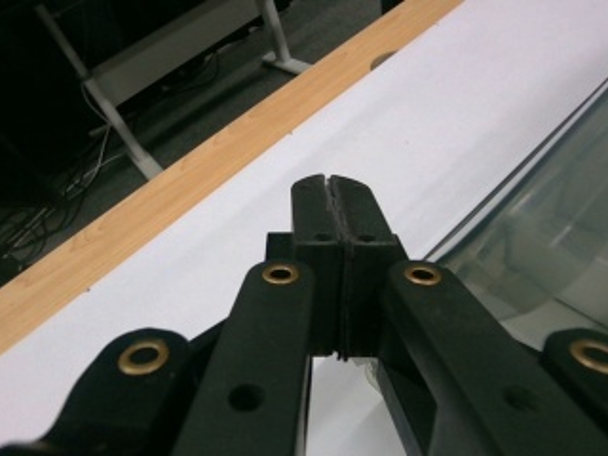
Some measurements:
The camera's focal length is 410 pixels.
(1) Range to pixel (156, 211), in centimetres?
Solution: 36.5 centimetres
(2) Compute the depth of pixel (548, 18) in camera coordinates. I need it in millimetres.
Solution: 371 millimetres
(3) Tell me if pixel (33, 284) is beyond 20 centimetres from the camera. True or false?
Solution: true
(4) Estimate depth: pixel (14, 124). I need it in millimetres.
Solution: 1458 millimetres
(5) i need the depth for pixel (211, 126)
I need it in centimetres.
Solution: 173.6 centimetres
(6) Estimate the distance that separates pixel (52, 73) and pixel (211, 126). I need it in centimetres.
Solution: 59.5 centimetres
